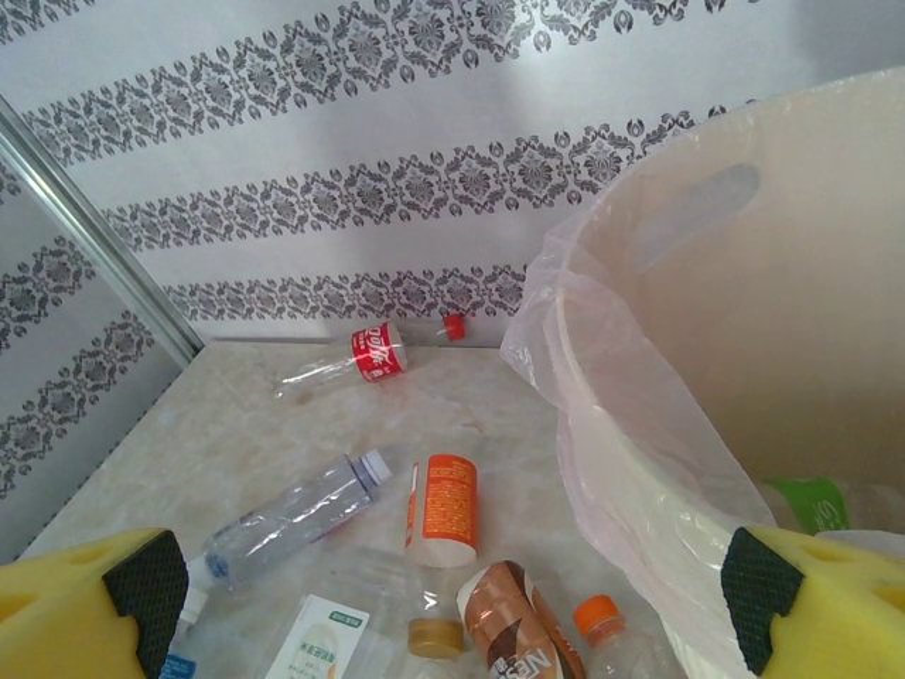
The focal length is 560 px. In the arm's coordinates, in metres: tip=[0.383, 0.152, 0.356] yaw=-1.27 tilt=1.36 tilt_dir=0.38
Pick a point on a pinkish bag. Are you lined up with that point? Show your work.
Pinkish bag: pixel (608, 468)
Where the gripper would land, going straight down: below the picture
Offset right in the picture: about 0.028 m
Offset up in the picture: about 0.054 m
Picture right, in the arm's axes = (cos(yaw), sin(yaw)) = (cos(-1.27), sin(-1.27)) = (0.296, -0.955)
Picture up, in the arm's axes = (-sin(yaw), cos(yaw)) = (0.955, 0.296)
Move = offset right * picture right + offset up * picture up = 0.028 * (0.296, -0.955) + 0.054 * (0.955, 0.296) = (0.060, -0.011) m
Goal = tip + move = (0.383, 0.152) + (0.060, -0.011) = (0.443, 0.141) m
Distance to move = sqrt(0.060^2 + (-0.011)^2) = 0.061 m
Lined up (within 0.02 m)? 0.061 >= 0.02, so no
